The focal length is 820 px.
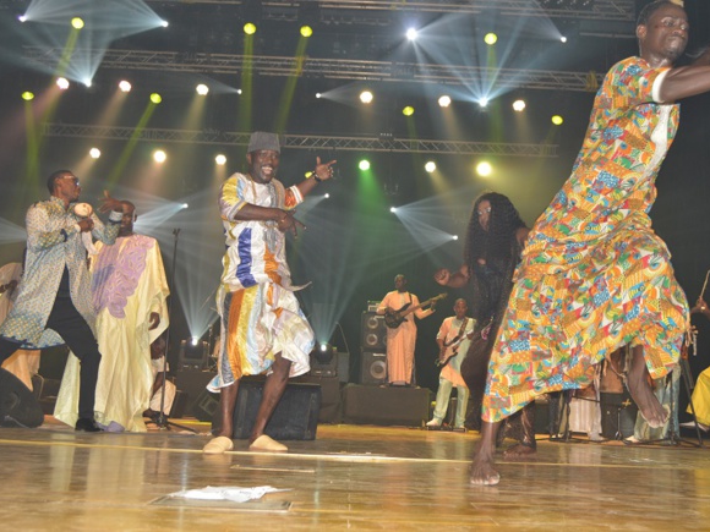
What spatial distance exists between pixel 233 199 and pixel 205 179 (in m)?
10.4

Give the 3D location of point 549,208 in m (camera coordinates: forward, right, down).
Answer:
(3.28, 0.78, -0.23)

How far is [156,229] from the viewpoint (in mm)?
15346

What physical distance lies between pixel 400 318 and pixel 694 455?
6.58 metres

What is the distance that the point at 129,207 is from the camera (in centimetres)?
677

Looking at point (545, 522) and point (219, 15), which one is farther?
point (219, 15)

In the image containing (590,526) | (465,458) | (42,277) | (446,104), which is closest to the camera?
(590,526)

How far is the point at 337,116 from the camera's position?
14260 millimetres

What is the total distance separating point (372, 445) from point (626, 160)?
306 cm

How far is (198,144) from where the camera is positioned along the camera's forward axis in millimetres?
14772

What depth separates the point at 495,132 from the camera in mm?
14047

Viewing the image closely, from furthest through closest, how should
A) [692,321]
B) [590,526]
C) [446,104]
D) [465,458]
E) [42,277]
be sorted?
1. [446,104]
2. [692,321]
3. [42,277]
4. [465,458]
5. [590,526]

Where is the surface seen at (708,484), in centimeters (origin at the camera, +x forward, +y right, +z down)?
(328, 142, 88)

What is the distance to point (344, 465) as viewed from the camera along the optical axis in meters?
3.65

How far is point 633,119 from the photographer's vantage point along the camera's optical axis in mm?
3014

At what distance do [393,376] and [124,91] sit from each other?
6609 millimetres

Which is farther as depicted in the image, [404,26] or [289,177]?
[289,177]

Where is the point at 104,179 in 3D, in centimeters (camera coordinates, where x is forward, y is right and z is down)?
(1467, -443, -154)

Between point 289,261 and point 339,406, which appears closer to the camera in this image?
point 339,406

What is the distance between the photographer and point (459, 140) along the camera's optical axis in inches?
558

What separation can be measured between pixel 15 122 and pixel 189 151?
2.89 meters

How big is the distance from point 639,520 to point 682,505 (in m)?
0.45

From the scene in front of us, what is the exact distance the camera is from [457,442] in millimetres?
6633
